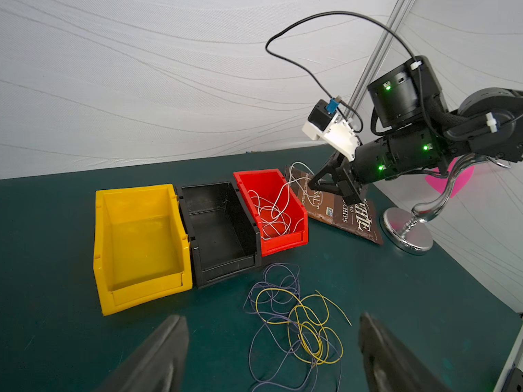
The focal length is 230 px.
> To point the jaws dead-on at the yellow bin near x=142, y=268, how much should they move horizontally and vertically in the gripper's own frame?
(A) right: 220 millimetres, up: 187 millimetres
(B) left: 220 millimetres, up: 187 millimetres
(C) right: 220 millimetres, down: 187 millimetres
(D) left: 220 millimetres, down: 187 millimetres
(D) left: 220 millimetres, down: 187 millimetres
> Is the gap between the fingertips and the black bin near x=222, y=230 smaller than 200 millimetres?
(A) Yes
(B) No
(B) No
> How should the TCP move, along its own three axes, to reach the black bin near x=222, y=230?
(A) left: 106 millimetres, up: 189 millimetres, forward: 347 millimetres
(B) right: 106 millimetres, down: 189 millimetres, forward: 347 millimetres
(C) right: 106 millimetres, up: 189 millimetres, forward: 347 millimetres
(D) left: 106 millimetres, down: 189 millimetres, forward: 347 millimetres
(D) left: 106 millimetres, down: 189 millimetres, forward: 347 millimetres
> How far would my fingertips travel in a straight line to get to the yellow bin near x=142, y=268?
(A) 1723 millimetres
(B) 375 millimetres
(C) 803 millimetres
(B) 375 millimetres
